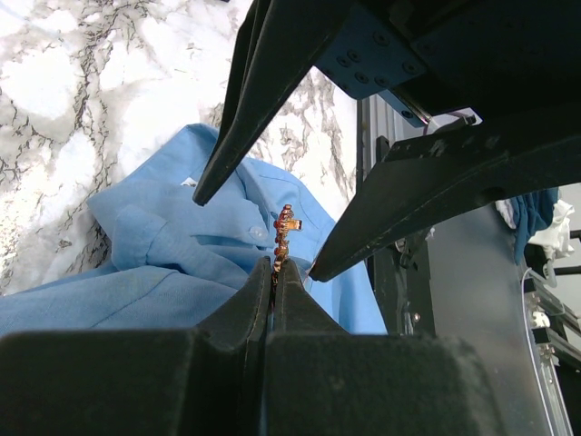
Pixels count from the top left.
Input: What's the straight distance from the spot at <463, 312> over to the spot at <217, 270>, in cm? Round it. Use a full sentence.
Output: The direct distance between the spot at <463, 312> and the spot at <217, 270> works out to 50 cm.
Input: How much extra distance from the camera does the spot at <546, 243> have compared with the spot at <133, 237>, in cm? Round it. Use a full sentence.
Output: Along the optical axis, the spot at <546, 243> is offset behind the spot at <133, 237> by 99 cm.
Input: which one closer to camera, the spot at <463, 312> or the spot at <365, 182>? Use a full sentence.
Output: Between the spot at <365, 182> and the spot at <463, 312>, the nearer to the camera turns out to be the spot at <365, 182>.
